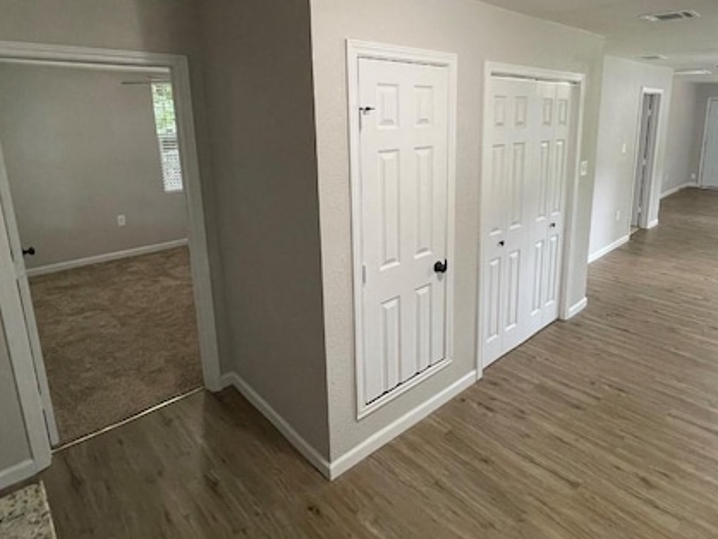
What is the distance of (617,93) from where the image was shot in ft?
15.8

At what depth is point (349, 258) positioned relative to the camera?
220 cm

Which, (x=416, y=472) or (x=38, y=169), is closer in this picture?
(x=416, y=472)

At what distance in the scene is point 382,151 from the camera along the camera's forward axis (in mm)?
2147

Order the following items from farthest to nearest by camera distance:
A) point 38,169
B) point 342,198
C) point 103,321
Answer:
point 38,169, point 103,321, point 342,198

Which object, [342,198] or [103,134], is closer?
[342,198]

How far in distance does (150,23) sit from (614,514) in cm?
328

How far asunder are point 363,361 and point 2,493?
1815 millimetres

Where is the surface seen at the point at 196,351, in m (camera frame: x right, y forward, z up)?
(-1.17, 3.78, -0.58)

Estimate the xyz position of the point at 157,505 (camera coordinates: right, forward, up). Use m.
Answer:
(-0.40, 1.09, -0.47)

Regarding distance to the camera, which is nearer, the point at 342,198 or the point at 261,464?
the point at 342,198

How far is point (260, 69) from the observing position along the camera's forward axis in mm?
2159

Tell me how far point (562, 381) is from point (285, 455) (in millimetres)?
1791

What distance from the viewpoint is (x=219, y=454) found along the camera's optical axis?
106 inches

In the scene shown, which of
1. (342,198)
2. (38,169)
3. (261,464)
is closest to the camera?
(342,198)

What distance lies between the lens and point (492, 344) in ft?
10.6

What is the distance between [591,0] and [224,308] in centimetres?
287

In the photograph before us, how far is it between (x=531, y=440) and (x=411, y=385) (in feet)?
2.37

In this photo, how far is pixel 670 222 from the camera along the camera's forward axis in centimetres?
661

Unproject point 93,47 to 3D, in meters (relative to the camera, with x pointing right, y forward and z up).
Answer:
(-1.26, 2.33, 1.09)

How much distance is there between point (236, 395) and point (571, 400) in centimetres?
212

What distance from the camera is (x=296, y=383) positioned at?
8.44 feet

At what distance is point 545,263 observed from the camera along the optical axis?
351cm
